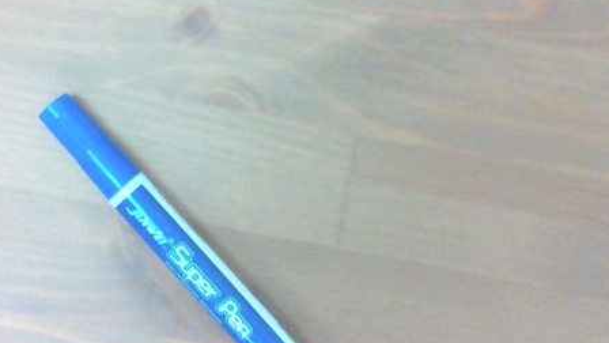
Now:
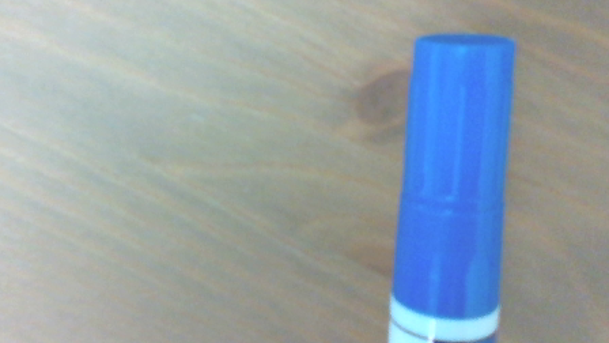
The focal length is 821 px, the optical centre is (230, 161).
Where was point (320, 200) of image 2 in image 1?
[181, 79]
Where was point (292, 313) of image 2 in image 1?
[186, 137]
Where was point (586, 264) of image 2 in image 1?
[313, 75]
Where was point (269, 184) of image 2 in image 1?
[156, 77]
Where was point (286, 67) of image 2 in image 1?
[146, 22]
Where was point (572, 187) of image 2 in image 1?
[292, 41]
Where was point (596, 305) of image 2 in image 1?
[325, 93]
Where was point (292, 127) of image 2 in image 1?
[158, 48]
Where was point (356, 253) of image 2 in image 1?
[206, 99]
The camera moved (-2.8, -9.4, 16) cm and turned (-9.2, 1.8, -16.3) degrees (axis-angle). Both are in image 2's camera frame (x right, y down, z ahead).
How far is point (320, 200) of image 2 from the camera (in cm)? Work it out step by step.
In image 1: (181, 79)
Lens distortion: small
Corrected for the turn = (181, 79) rotated by (9.2, -1.8, 16.3) degrees = (198, -71)
Parallax in y = -71 - 200 = -271 px
Pixels from centre = -71 - 161 = -232 px
Depth = (focal length * move down - pixels from centre * move ahead) / parallax = (821 * (-9.4) - (-232) * 16) / (-271) = (-7717.4 - (-3712)) / (-271) = -4005.4 / (-271) = 14.8 cm
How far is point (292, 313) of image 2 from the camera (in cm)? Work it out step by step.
In image 1: (186, 137)
Lens distortion: small
Corrected for the turn = (186, 137) rotated by (9.2, -1.8, 16.3) degrees = (187, -11)
Parallax in y = -11 - 313 = -324 px
Pixels from centre = -11 - 161 = -172 px
Depth = (focal length * move down - pixels from centre * move ahead) / parallax = (821 * (-9.4) - (-172) * 16) / (-324) = (-7717.4 - (-2752)) / (-324) = -4965.4 / (-324) = 15.3 cm
